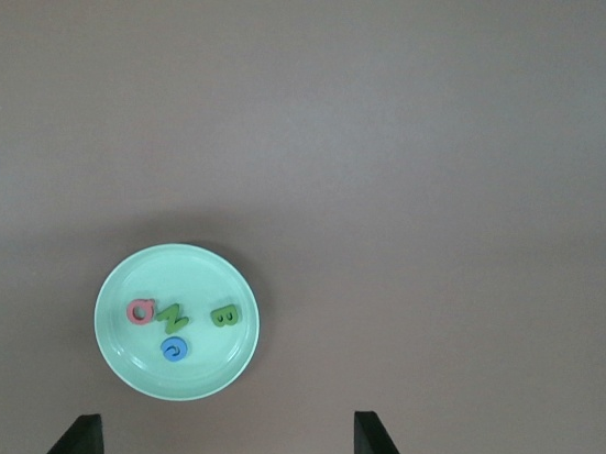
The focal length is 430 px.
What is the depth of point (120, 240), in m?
0.517
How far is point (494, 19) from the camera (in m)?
0.472
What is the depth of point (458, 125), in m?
0.494
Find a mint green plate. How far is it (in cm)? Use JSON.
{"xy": [184, 275], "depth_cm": 52.1}
